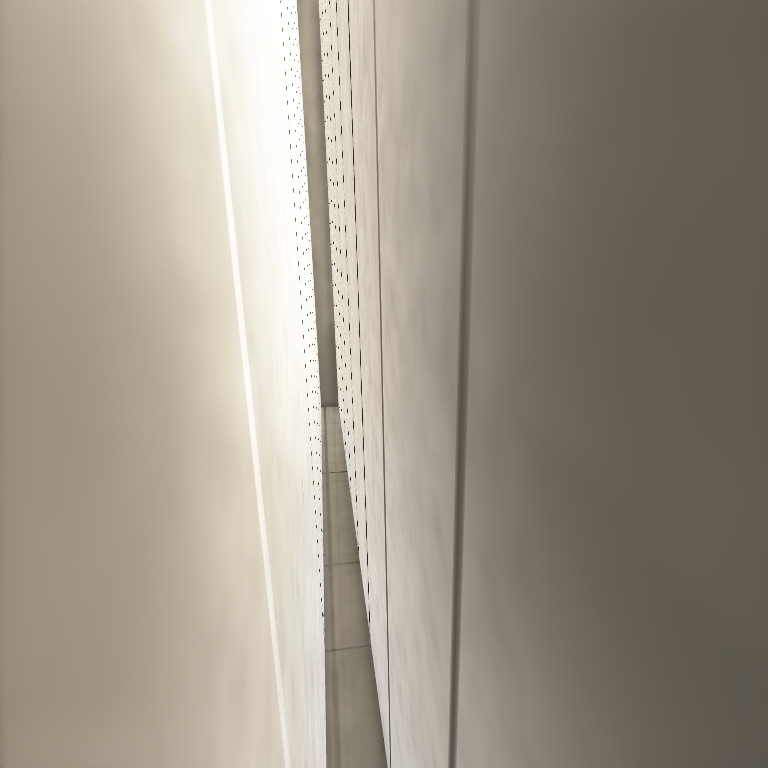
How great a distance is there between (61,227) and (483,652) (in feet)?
0.739

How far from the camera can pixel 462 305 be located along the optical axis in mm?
210

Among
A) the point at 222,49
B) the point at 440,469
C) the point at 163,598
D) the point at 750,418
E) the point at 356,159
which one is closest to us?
the point at 750,418

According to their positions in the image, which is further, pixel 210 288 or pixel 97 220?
pixel 210 288

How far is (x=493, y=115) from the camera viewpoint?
0.162 m

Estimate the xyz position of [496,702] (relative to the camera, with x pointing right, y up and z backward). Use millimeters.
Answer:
(49, -138, -194)

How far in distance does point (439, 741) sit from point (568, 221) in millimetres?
356

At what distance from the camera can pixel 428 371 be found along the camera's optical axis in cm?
28.6

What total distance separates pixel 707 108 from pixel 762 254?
28 mm

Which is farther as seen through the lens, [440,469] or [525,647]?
[440,469]

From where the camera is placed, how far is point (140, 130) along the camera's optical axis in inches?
3.62

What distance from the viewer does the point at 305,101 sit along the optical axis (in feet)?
7.037

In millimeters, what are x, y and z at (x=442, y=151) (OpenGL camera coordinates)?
(30, 118, -228)

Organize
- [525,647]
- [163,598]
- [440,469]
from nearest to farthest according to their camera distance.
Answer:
[163,598] < [525,647] < [440,469]

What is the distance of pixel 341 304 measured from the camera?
4.836 ft

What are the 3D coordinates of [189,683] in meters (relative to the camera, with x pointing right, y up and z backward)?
(-0.045, -0.069, -0.103)

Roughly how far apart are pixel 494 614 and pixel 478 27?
0.770ft

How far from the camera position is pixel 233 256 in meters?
0.185

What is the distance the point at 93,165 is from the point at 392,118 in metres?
0.346

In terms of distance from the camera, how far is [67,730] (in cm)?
5.7

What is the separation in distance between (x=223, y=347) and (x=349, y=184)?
2.565 ft

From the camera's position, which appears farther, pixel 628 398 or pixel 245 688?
pixel 245 688

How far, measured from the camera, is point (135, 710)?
75 mm
